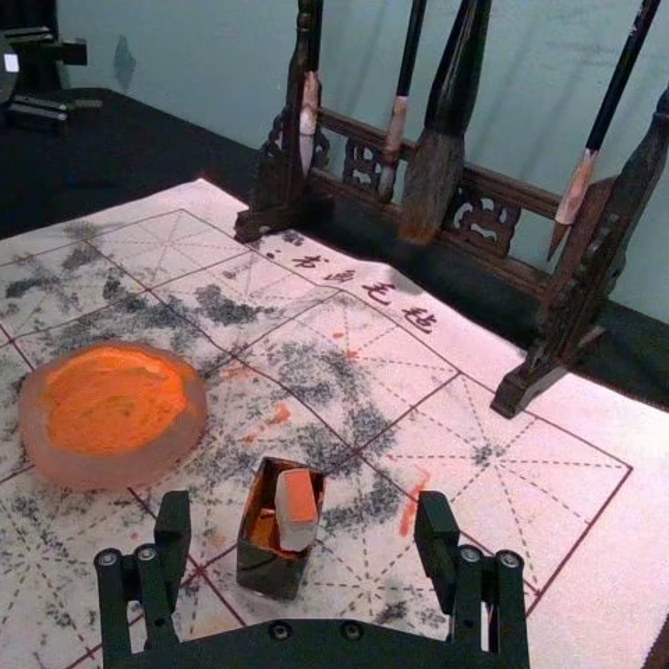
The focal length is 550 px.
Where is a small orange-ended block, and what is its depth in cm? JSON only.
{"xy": [296, 498], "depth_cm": 18.4}
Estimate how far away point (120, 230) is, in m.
0.466
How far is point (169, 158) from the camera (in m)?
0.603
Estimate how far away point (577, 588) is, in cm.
22.5
